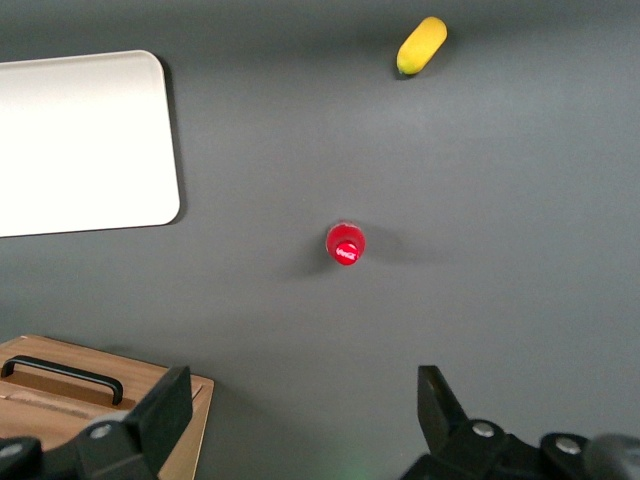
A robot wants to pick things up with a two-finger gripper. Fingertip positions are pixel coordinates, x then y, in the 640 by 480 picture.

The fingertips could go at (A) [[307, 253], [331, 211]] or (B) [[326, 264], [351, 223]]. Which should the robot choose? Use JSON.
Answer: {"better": "B", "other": "misses"}

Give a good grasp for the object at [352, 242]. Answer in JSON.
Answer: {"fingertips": [[322, 266], [368, 228]]}

